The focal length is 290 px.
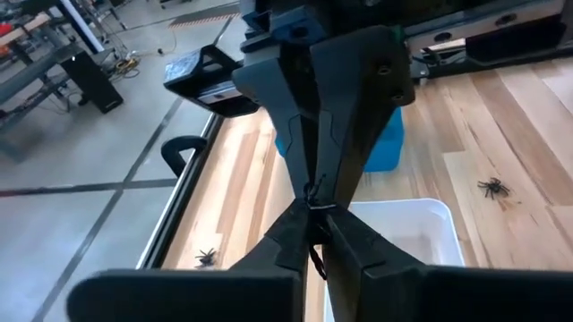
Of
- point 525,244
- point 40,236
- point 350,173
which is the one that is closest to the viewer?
point 350,173

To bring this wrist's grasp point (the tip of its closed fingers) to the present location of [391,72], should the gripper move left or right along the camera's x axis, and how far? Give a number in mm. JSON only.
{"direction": "right", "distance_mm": 32}

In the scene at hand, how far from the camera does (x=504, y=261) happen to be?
0.31 meters

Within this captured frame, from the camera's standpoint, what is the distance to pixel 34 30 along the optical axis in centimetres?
301.8

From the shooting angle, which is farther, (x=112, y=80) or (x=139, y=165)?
(x=112, y=80)

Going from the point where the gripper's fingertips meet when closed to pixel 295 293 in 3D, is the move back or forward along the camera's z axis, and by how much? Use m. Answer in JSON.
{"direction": "back", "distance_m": 0.075}

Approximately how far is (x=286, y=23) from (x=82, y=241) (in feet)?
6.93

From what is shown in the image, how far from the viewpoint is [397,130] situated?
39.8 cm

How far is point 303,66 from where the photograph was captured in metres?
0.13

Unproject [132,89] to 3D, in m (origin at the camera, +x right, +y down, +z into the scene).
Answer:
(-1.759, -0.829, 3.243)

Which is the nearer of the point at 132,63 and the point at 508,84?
the point at 508,84

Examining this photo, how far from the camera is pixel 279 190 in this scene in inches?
18.23

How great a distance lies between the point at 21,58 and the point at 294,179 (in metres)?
4.46

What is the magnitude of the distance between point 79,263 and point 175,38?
3361 millimetres

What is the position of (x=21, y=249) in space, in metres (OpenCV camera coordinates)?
(-1.706, 0.550, 1.839)

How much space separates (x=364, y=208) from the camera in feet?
1.09

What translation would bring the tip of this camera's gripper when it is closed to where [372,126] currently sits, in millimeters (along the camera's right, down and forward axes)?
(26, -35, 16)

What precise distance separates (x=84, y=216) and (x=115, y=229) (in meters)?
0.35

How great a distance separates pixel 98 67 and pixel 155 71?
2.282 feet

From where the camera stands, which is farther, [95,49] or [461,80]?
[95,49]

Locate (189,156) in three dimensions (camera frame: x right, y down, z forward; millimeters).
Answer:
(-197, -13, 579)

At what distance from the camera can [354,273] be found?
64mm

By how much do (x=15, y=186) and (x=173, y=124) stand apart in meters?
1.41

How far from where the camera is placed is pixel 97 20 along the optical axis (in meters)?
4.46

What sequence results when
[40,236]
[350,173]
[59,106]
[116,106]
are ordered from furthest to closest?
[59,106] → [116,106] → [40,236] → [350,173]

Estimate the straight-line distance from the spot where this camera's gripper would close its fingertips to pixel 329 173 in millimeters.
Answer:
17

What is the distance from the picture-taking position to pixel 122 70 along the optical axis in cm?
371.4
